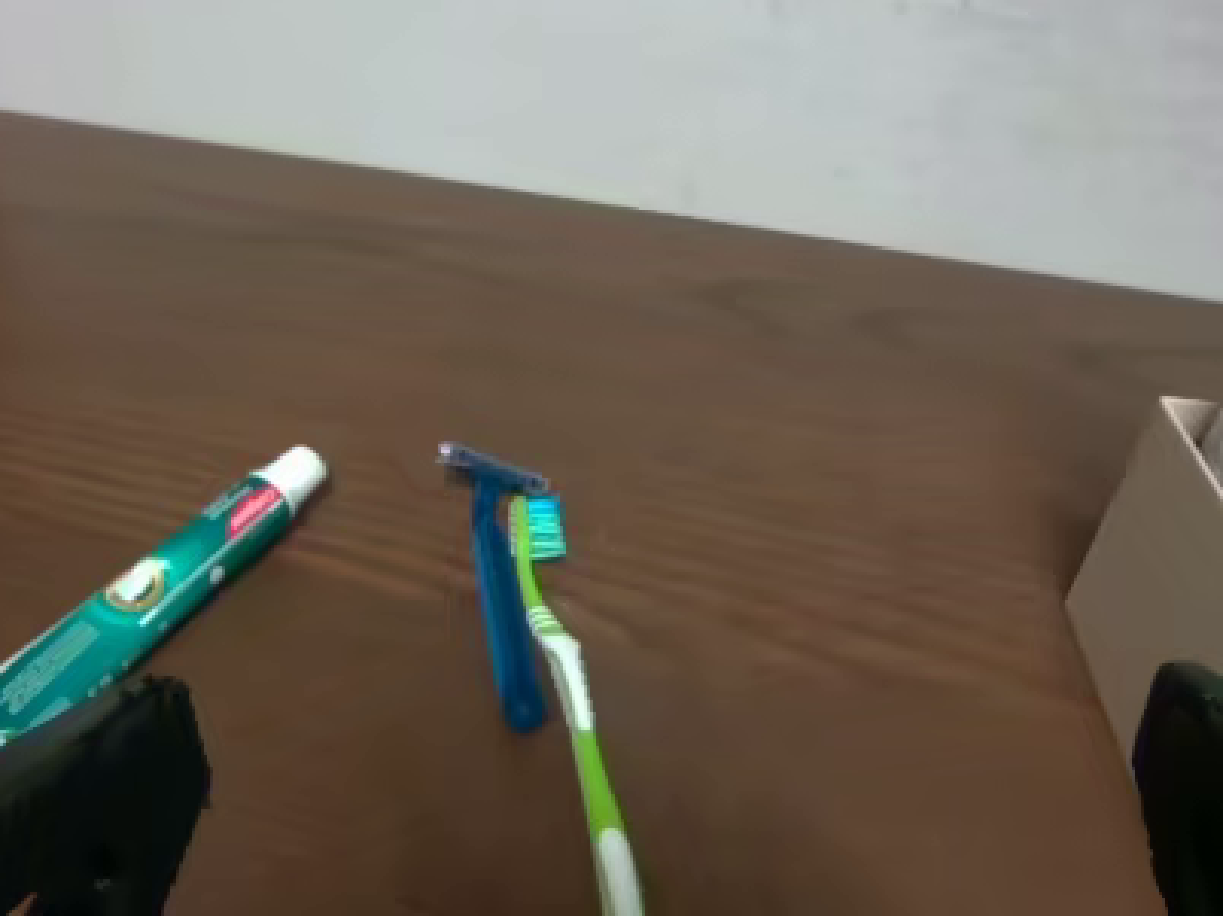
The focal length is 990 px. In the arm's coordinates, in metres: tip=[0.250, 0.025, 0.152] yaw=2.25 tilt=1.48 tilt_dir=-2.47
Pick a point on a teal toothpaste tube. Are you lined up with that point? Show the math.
Teal toothpaste tube: pixel (101, 640)
Going straight down, the gripper lands: below the picture
Offset right in the picture ≈ -0.138 m
Offset up in the picture ≈ 0.136 m
Picture right, in the arm's axes = (cos(yaw), sin(yaw)) = (cos(2.25), sin(2.25)) = (-0.628, 0.778)
Picture up, in the arm's axes = (-sin(yaw), cos(yaw)) = (-0.778, -0.628)
Move = offset right × picture right + offset up × picture up = -0.138 × (-0.628, 0.778) + 0.136 × (-0.778, -0.628) = (-0.019, -0.193) m
New position = tip + move = (0.250, 0.025) + (-0.019, -0.193) = (0.231, -0.168) m
Distance to move = √((-0.019)² + (-0.193)²) = 0.194 m
Lined up (within 0.02 m)? 0.194 ≥ 0.02, so no
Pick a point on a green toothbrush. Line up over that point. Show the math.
Green toothbrush: pixel (533, 509)
Going straight down, the gripper lands: below the picture
Offset right in the picture ≈ -0.022 m
Offset up in the picture ≈ 0.215 m
Picture right, in the arm's axes = (cos(yaw), sin(yaw)) = (cos(2.25), sin(2.25)) = (-0.628, 0.778)
Picture up, in the arm's axes = (-sin(yaw), cos(yaw)) = (-0.778, -0.628)
Move = offset right × picture right + offset up × picture up = -0.022 × (-0.628, 0.778) + 0.215 × (-0.778, -0.628) = (-0.153, -0.152) m
New position = tip + move = (0.250, 0.025) + (-0.153, -0.152) = (0.097, -0.127) m
Distance to move = √((-0.153)² + (-0.152)²) = 0.216 m
Lined up before the move (within 0.02 m)? 0.216 ≥ 0.02, so no
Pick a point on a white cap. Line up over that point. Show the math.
White cap: pixel (296, 473)
Going straight down, the gripper lands: below the picture
Offset right in the picture ≈ -0.105 m
Offset up in the picture ≈ 0.211 m
Picture right, in the arm's axes = (cos(yaw), sin(yaw)) = (cos(2.25), sin(2.25)) = (-0.628, 0.778)
Picture up, in the arm's axes = (-sin(yaw), cos(yaw)) = (-0.778, -0.628)
Move = offset right × picture right + offset up × picture up = -0.105 × (-0.628, 0.778) + 0.211 × (-0.778, -0.628) = (-0.098, -0.214) m
New position = tip + move = (0.250, 0.025) + (-0.098, -0.214) = (0.152, -0.189) m
Distance to move = √((-0.098)² + (-0.214)²) = 0.235 m
Lined up before the move (within 0.02 m)? 0.235 ≥ 0.02, so no
